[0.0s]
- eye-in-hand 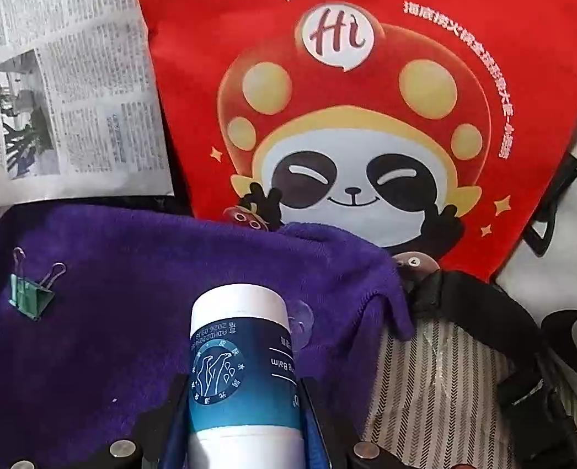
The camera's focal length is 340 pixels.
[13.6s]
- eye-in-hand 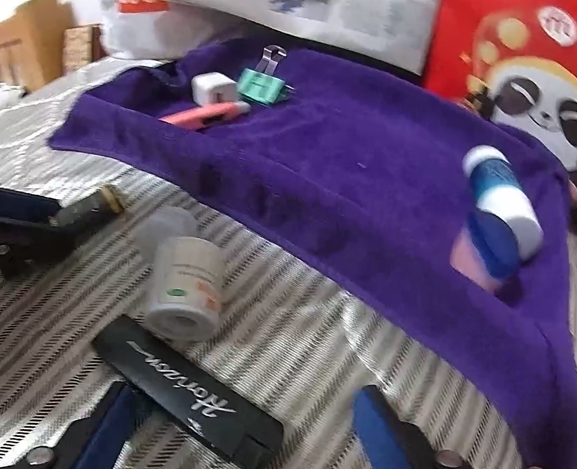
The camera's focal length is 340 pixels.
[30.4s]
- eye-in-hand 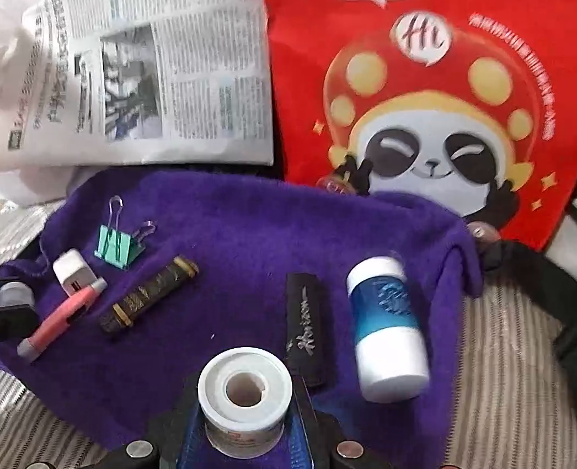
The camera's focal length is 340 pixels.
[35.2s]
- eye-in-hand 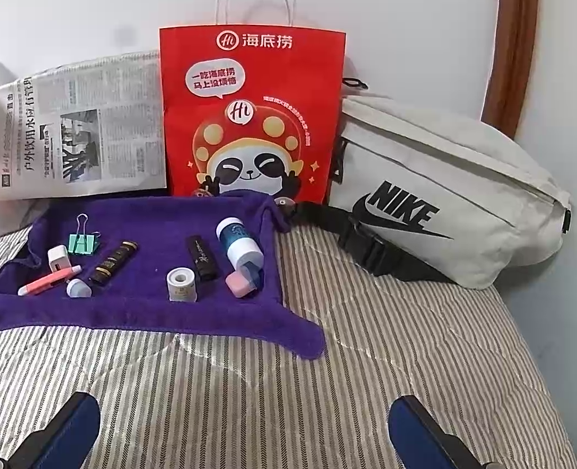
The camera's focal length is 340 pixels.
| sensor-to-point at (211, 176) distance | 46.0 centimetres |
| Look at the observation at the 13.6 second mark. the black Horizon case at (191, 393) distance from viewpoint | 9.9 centimetres |
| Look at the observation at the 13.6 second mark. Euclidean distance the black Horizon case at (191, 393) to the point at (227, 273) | 6.0 centimetres |
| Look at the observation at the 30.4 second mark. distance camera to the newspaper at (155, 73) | 24.1 centimetres |
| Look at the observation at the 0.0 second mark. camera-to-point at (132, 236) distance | 22.8 centimetres |
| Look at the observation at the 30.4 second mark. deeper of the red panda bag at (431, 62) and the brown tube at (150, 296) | the brown tube |
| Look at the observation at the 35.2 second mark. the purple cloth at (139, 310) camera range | 28.8 centimetres |
